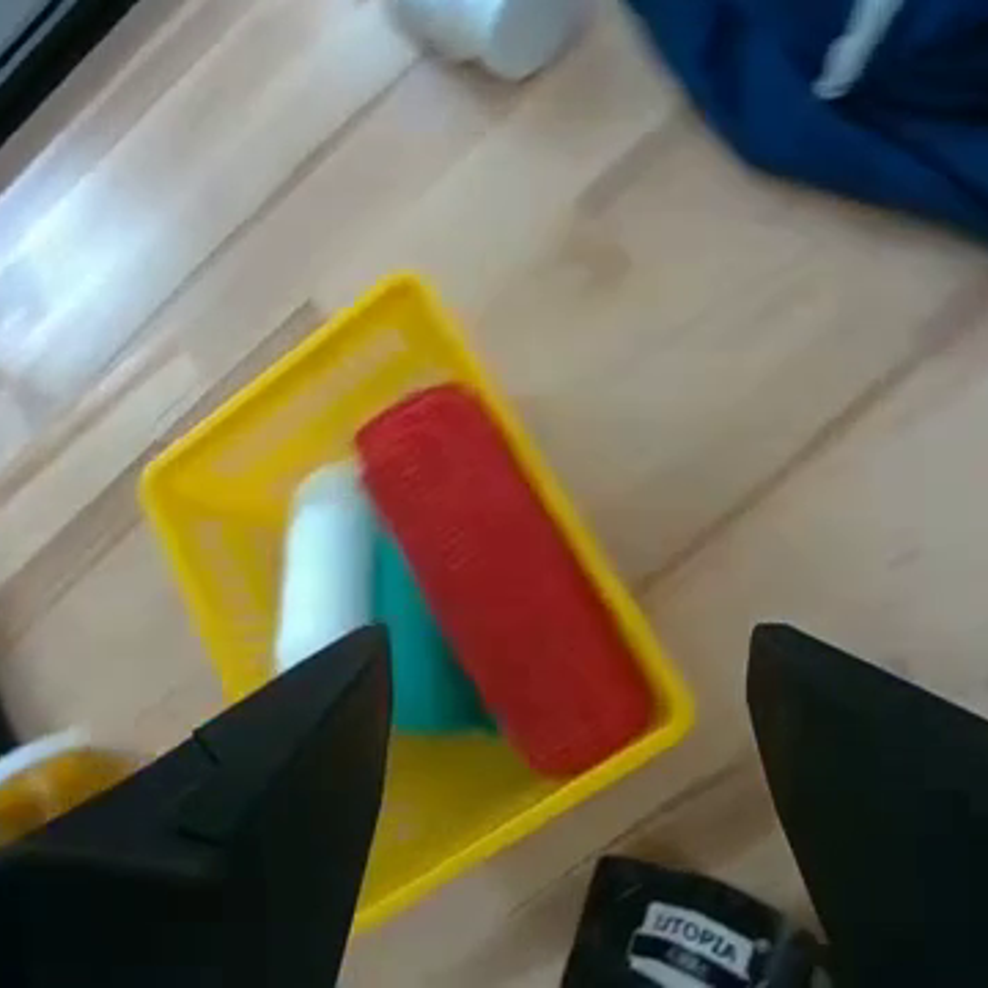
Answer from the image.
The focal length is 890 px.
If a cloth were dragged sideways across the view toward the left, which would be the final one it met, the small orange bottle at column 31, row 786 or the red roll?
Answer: The small orange bottle.
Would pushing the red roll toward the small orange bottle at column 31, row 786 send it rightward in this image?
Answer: No.
